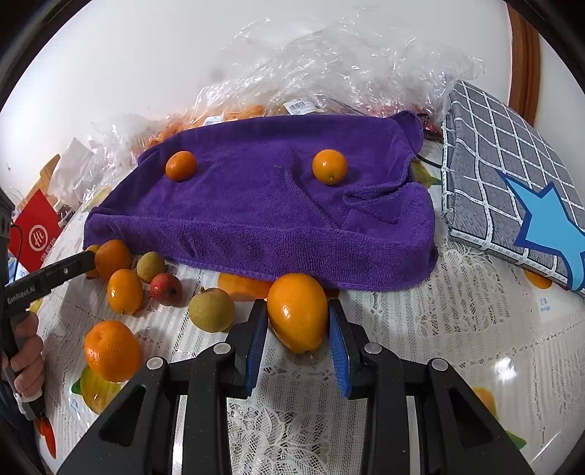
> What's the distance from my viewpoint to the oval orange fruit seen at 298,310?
Depth: 10.0 cm.
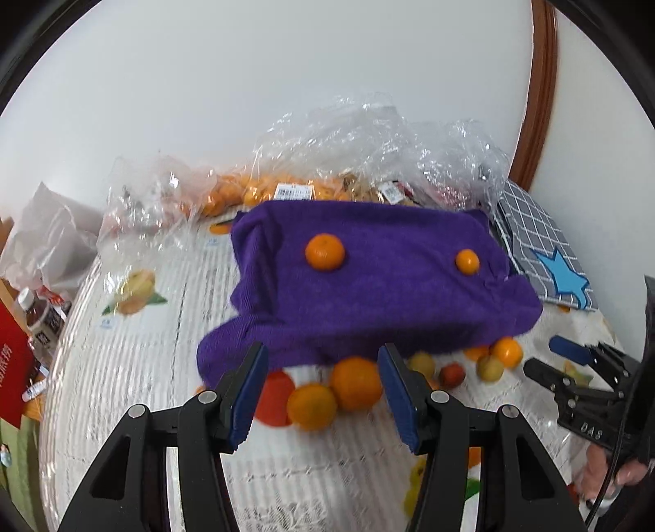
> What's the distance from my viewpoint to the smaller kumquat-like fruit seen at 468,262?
Depth: 27.9 cm.
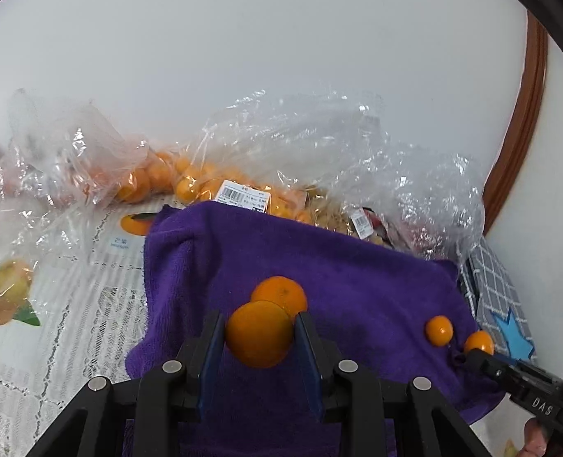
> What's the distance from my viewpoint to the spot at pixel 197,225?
Depth: 18.7 cm.
